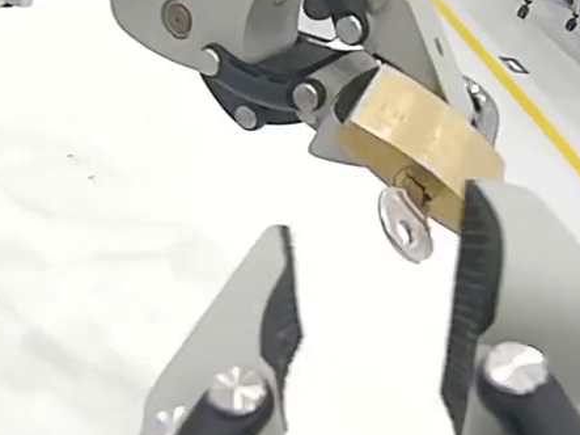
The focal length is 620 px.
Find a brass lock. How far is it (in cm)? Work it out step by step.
Location: (418, 134)
Endpoints: (387, 186), (450, 107)
Size in pixels = sqrt((450 - 387)**2 + (186 - 107)**2) = 101 px
Actual size ~ 2.7 cm
Depth = focal length * actual size / size in pixels = 620 * 2.7 / 101 = 16.6 cm
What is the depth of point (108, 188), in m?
0.409
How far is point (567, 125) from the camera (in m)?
2.553
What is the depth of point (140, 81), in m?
0.496
